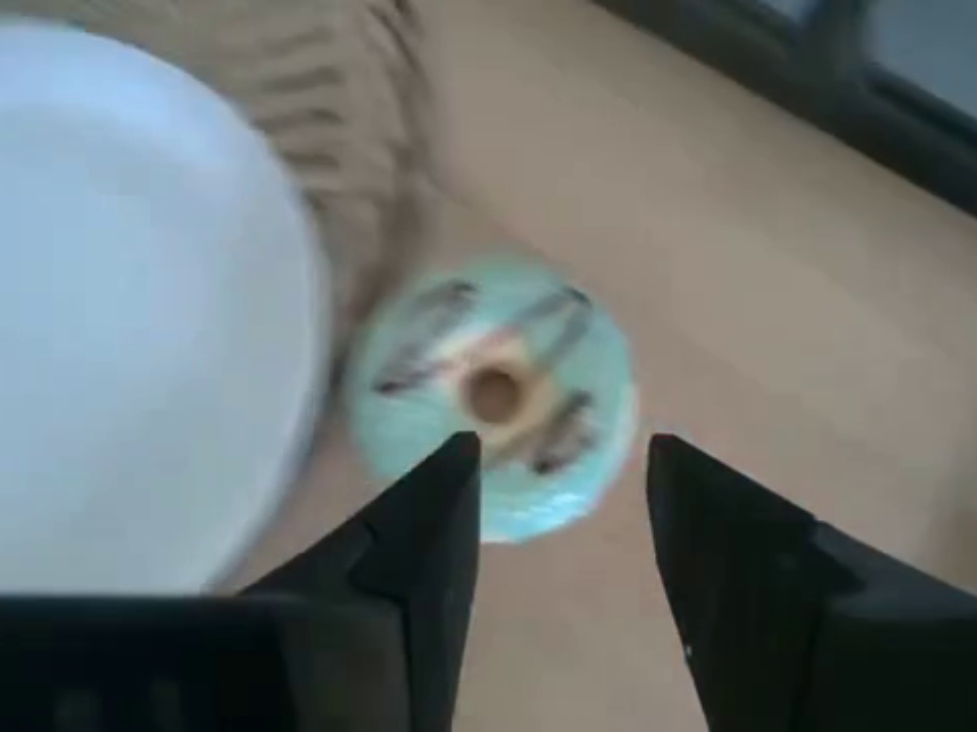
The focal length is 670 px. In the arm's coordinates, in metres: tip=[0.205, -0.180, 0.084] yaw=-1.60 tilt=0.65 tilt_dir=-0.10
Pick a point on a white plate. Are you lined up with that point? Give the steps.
White plate: pixel (62, 324)
Spot straight below the gripper: (534, 509)
Gap right in the image ≈ -0.139 m
Gap up in the image ≈ 0.053 m
Image right, in the arm's axes = (cos(yaw), sin(yaw)) = (cos(-1.60), sin(-1.60)) = (-0.029, -1.000)
Image up, in the arm's axes = (-sin(yaw), cos(yaw)) = (1.000, -0.029)
Move = gap right × image right + gap up × image up = -0.139 × (-0.029, -1.000) + 0.053 × (1.000, -0.029) = (0.057, 0.137) m
Target = tip + move = (0.205, -0.180) + (0.057, 0.137) = (0.262, -0.043) m
Distance to move = √(0.057² + 0.137²) = 0.148 m
Lined up (within 0.02 m)? 0.148 ≥ 0.02, so no
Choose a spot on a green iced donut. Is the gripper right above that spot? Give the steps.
Green iced donut: pixel (493, 397)
Spot straight below the gripper: (534, 509)
Gap right in the image ≈ -0.011 m
Gap up in the image ≈ 0.031 m
Image right, in the arm's axes = (cos(yaw), sin(yaw)) = (cos(-1.60), sin(-1.60)) = (-0.029, -1.000)
Image up, in the arm's axes = (-sin(yaw), cos(yaw)) = (1.000, -0.029)
Move = gap right × image right + gap up × image up = -0.011 × (-0.029, -1.000) + 0.031 × (1.000, -0.029) = (0.031, 0.010) m
Target = tip + move = (0.205, -0.180) + (0.031, 0.010) = (0.236, -0.170) m
Distance to move = √(0.031² + 0.010²) = 0.033 m
Lined up (within 0.02 m)? 0.033 ≥ 0.02, so no
